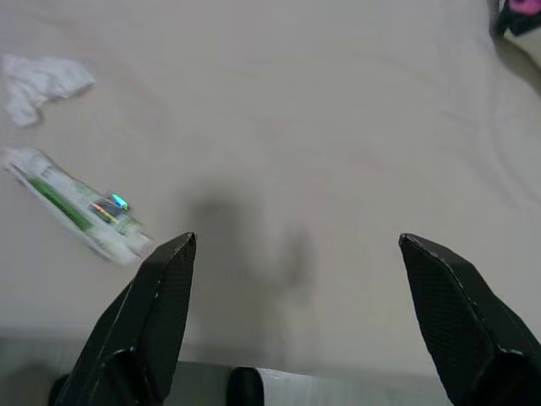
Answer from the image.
From the viewpoint of this photo, the tube at column 76, row 213 is 25.3 cm away.
The spot at pixel column 275, row 229 sits 26.7 cm from the camera.
From the tube at column 76, row 213 to the spot at pixel column 518, row 100 it is 40.0 cm.
